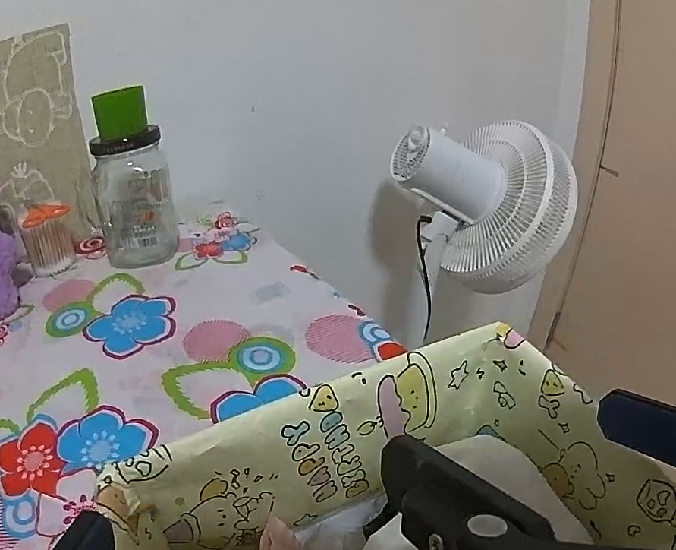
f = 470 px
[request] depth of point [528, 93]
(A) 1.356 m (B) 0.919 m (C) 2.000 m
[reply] B
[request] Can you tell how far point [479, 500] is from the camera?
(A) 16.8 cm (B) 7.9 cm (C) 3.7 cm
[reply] B
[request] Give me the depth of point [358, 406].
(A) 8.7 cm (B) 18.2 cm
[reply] B
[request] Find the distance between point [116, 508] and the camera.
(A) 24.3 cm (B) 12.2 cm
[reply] B
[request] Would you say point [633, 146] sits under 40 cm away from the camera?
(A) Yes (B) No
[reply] B
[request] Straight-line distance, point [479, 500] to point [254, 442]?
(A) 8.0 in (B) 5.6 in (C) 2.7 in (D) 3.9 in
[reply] D
